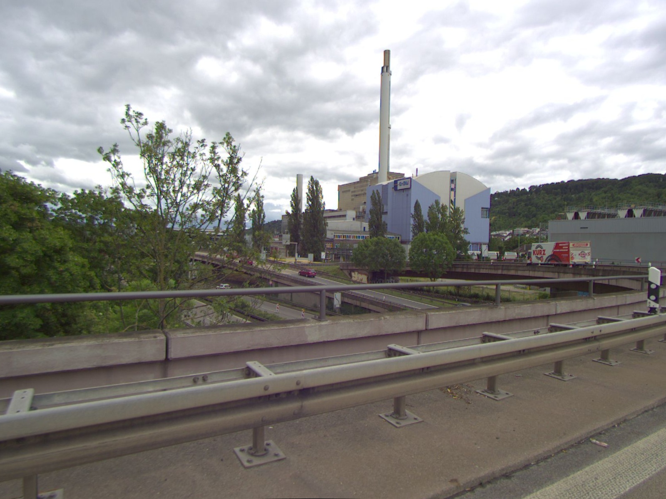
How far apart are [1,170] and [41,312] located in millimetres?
6315

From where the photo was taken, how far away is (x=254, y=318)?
2058 inches

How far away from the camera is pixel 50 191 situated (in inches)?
754

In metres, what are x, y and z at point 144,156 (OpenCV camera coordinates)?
(-4.52, -2.14, 9.63)

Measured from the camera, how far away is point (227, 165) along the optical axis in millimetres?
10542

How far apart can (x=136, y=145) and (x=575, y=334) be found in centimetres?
960

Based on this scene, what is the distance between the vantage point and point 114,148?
9.93m

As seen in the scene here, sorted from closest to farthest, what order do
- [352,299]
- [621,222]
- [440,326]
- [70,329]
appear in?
[440,326] < [70,329] < [352,299] < [621,222]

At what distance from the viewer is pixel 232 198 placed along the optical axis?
35.6 ft

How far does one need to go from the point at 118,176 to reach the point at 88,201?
24.7 metres

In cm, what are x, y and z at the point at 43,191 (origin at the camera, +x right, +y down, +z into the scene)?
(-1358, -259, 1861)

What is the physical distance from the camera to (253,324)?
4922cm

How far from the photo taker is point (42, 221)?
730 inches

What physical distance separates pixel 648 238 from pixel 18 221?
92959 millimetres

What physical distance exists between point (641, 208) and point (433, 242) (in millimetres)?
46858

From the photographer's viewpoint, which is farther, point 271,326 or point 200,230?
point 271,326

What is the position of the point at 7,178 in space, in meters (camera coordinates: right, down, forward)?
(-13.75, -2.87, 16.69)

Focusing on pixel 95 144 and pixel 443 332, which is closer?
pixel 443 332

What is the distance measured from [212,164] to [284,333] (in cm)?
3643

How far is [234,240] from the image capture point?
11.2 m

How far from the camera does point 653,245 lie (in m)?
76.7

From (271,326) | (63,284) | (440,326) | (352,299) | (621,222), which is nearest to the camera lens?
(440,326)
